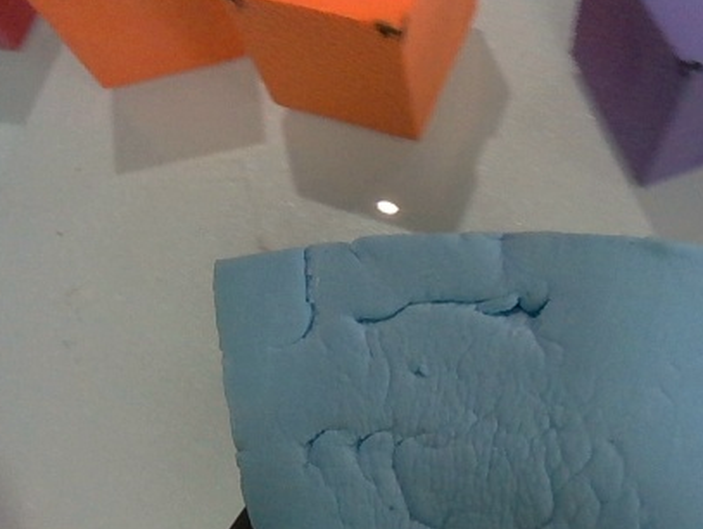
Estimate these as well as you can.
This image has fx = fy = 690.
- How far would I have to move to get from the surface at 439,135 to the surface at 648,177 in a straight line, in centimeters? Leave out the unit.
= 7.4
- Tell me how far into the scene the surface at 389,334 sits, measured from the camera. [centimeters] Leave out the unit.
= 7.5
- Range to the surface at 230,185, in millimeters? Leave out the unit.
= 263
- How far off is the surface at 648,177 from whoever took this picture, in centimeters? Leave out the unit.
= 22.6
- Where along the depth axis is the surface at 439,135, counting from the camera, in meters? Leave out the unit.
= 0.253
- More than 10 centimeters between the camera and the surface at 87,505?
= yes
